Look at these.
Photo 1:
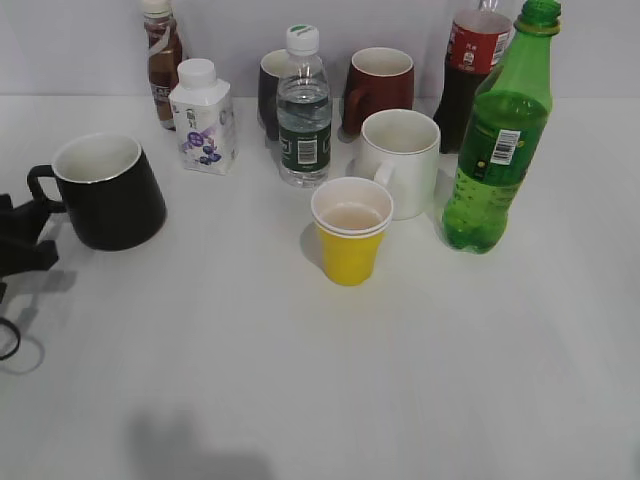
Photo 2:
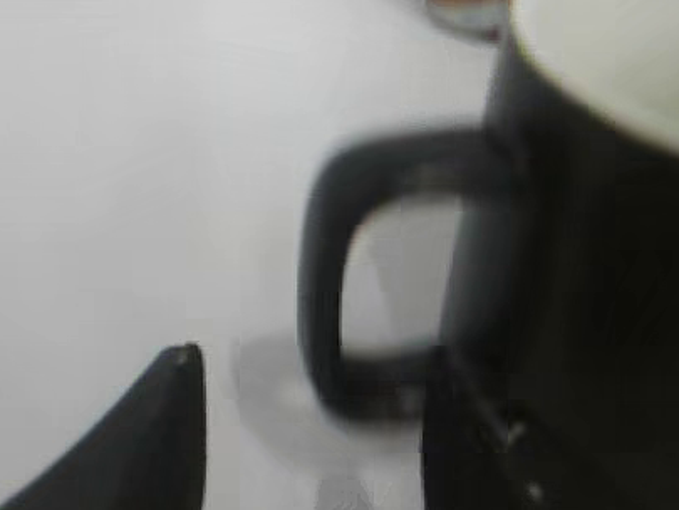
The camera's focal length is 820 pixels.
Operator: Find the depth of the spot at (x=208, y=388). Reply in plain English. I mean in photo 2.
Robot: The camera's distance to the spot at (x=208, y=388) comes out to 17.7 cm.
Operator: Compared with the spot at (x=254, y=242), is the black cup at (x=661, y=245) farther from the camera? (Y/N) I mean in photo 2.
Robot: N
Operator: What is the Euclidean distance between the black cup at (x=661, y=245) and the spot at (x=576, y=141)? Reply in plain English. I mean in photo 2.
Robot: The distance separating the black cup at (x=661, y=245) and the spot at (x=576, y=141) is roughly 1.6 cm.
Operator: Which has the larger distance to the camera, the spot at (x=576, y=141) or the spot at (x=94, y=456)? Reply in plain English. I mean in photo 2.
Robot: Checking the spot at (x=576, y=141) against the spot at (x=94, y=456), the farther from the camera turns out to be the spot at (x=576, y=141).
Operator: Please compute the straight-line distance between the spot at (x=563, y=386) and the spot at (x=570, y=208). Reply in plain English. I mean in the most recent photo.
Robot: The segment joining the spot at (x=563, y=386) and the spot at (x=570, y=208) has a length of 2.9 cm.
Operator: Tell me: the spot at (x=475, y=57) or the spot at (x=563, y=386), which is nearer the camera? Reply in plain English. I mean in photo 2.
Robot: Looking at the spot at (x=475, y=57) and the spot at (x=563, y=386), what sits nearer the lens is the spot at (x=563, y=386).
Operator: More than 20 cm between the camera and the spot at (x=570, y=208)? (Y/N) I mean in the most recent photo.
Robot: N
